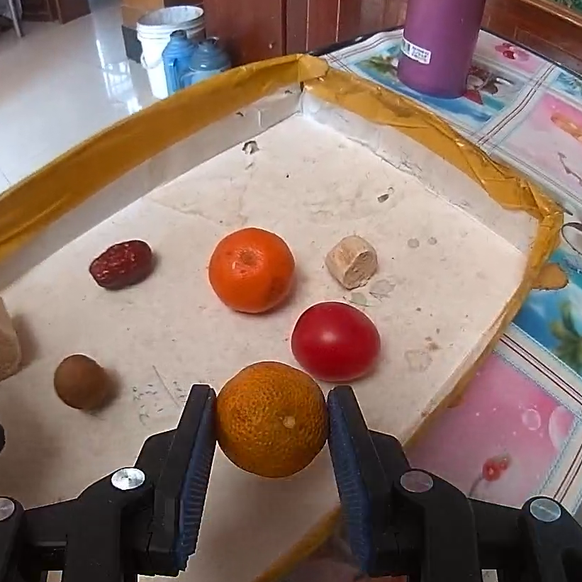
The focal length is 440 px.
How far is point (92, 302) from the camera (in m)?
0.19
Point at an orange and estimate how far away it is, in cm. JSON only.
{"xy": [271, 407], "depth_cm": 10.8}
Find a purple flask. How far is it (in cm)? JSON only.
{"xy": [456, 18], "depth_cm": 26.6}
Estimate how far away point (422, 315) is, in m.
0.18
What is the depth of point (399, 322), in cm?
18.3
